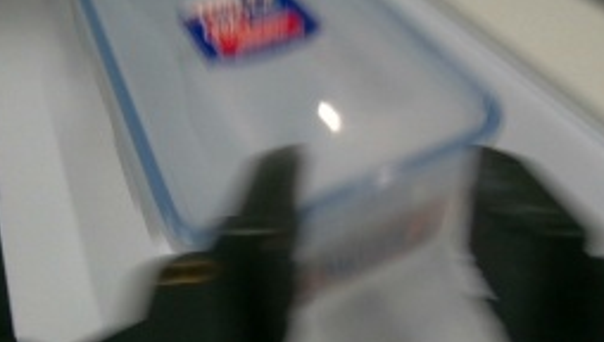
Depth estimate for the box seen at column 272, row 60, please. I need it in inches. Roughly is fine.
8 in
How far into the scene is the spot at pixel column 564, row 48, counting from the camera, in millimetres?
290 mm
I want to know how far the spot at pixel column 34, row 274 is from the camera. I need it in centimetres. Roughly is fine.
22 cm
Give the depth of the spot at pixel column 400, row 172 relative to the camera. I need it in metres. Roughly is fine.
0.16 m
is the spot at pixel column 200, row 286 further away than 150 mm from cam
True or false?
false
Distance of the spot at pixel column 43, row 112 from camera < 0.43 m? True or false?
true
